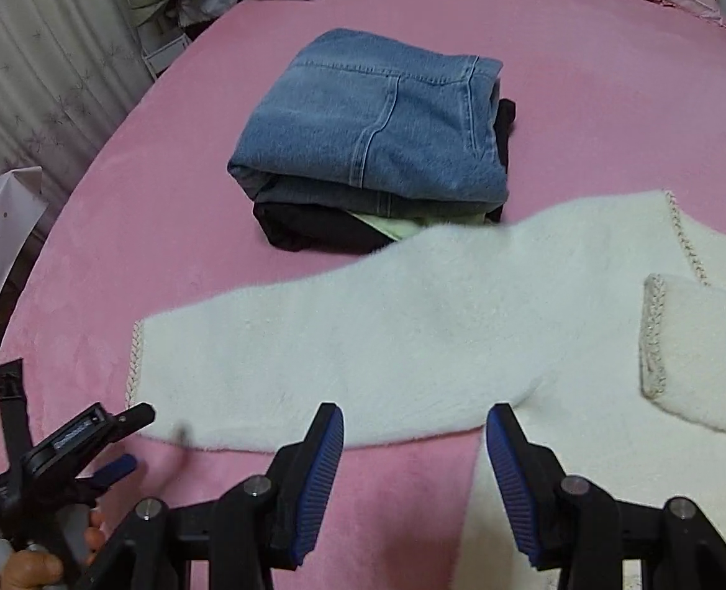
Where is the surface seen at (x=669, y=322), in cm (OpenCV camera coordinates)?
(29.3, 2.3, 27.7)

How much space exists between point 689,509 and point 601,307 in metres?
0.292

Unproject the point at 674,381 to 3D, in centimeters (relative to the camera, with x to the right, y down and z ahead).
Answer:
(27.8, 7.7, 25.0)

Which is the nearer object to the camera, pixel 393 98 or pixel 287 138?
pixel 287 138

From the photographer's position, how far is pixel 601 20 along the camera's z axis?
0.598 m

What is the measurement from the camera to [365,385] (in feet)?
1.014

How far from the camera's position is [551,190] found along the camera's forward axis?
384mm

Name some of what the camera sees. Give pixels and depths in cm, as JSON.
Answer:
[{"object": "pink bed", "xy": [599, 91], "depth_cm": 46.2}]

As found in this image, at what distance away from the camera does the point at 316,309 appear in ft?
1.171

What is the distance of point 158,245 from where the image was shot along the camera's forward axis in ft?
1.529

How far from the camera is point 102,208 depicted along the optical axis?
0.559 meters

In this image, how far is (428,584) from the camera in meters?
0.227

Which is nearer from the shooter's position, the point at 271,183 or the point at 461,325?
the point at 461,325

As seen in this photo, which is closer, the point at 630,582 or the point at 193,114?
the point at 630,582

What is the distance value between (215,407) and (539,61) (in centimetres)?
70.5

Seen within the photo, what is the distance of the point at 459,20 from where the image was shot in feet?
2.072

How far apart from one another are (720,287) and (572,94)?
1.200 feet

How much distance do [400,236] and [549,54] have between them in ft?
1.691
